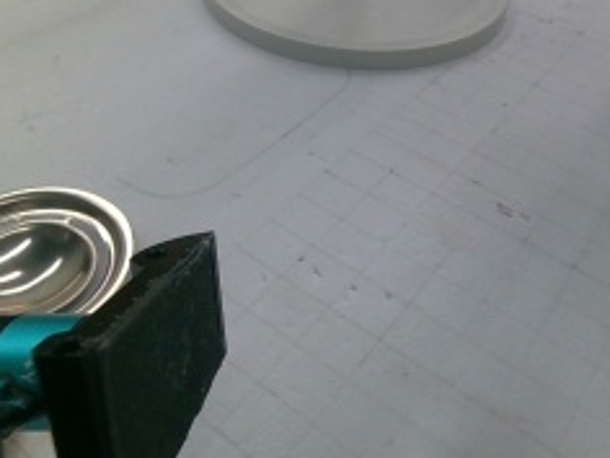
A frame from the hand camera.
For this image, is the shiny round metal ladle bowl near [14, 257] less than 37 centimetres away from the camera? Return a boolean. true
Of the point at [3, 425] and the point at [275, 410], which has the smaller depth? the point at [3, 425]
Depth estimate for the point at [272, 213], please. about 24.8 centimetres
whether the point at [588, 386] is farther from the viewer than the point at [585, 63]
Return a boolean. false
the depth at the point at [577, 335]? about 20.2 centimetres
How far away from the viewer does the point at [202, 371] sit? about 9.2 centimetres
